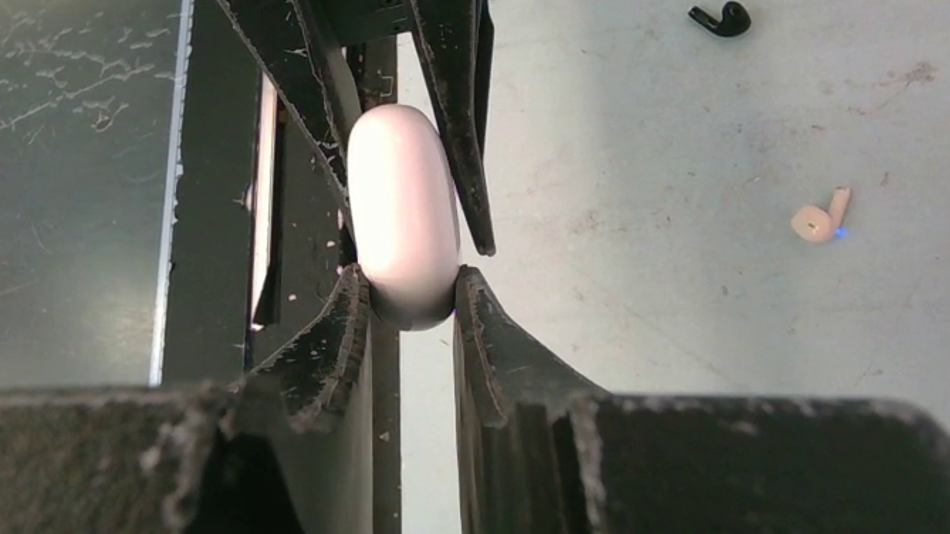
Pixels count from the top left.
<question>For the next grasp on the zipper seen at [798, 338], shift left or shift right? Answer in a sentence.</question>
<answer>The camera can't see the zipper from here.</answer>
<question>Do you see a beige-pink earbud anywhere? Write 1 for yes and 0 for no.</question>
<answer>1</answer>
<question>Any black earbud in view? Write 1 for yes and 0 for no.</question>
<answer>1</answer>
